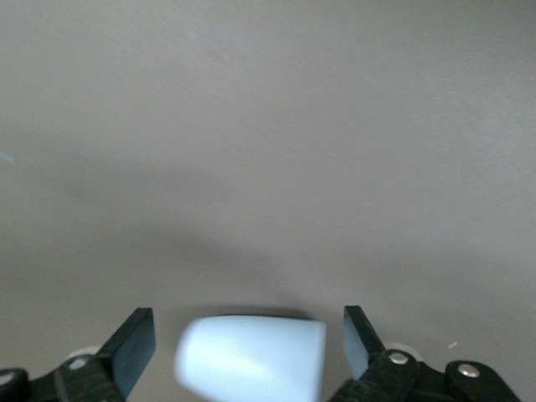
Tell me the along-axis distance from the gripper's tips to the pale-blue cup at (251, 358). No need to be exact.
Roughly 0.07 meters ahead of the tips.

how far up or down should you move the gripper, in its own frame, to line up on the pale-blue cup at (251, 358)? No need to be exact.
Move the gripper 0.06 meters down.

